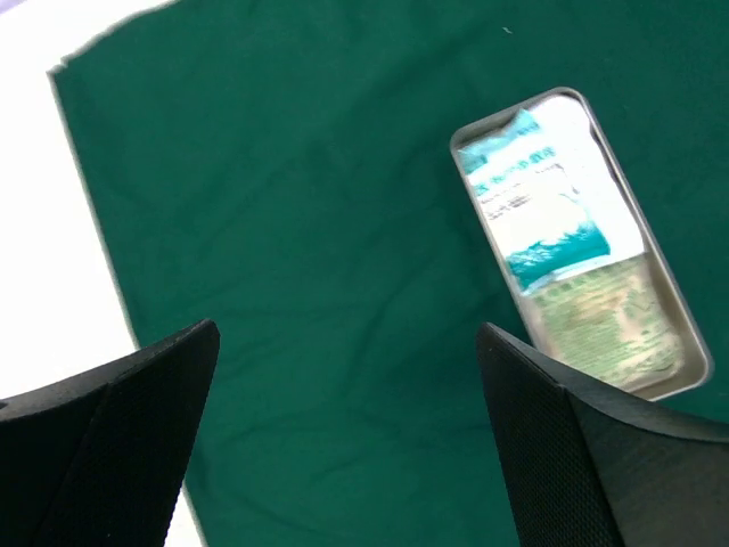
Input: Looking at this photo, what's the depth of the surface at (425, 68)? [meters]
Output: 0.320 meters
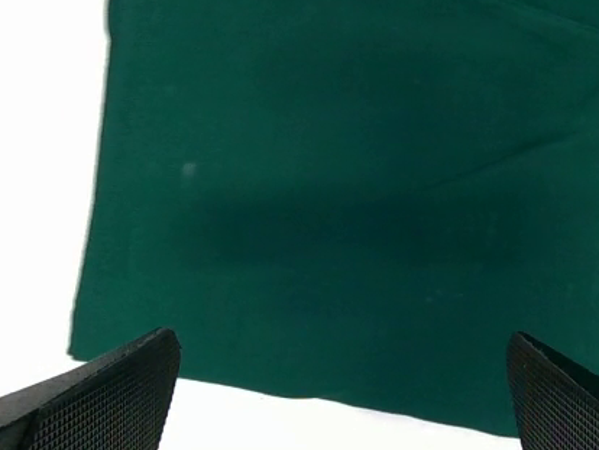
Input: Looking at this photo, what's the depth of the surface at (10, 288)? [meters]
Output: 0.238 meters
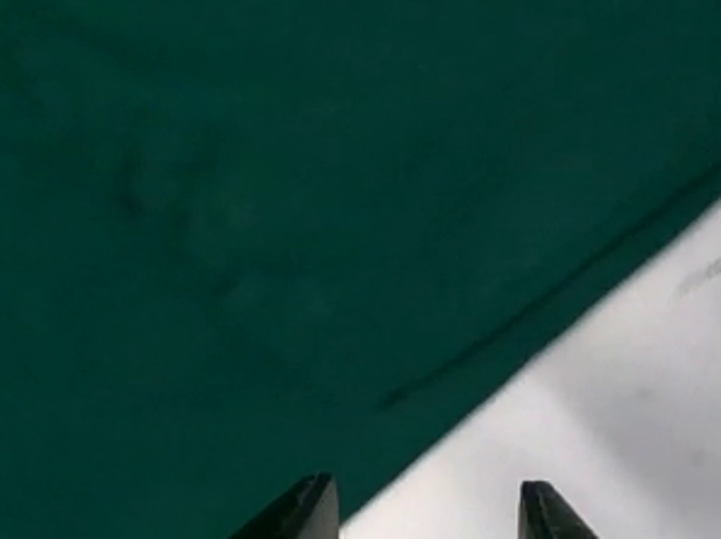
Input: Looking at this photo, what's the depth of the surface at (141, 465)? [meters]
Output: 0.228 meters
